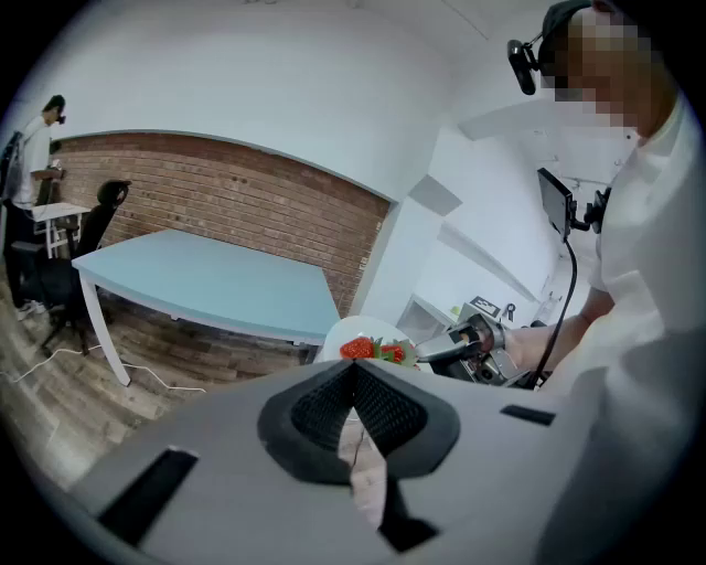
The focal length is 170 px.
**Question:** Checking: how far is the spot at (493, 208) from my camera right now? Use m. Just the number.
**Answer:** 1.44

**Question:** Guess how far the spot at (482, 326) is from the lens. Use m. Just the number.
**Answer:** 0.21

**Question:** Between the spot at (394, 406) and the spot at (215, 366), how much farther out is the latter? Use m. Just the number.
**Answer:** 0.81

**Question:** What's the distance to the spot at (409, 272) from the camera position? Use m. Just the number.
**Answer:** 1.31

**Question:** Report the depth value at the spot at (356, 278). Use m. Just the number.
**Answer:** 1.42

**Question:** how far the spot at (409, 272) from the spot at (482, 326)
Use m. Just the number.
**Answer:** 1.13

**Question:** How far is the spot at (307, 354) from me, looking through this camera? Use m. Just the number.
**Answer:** 1.35

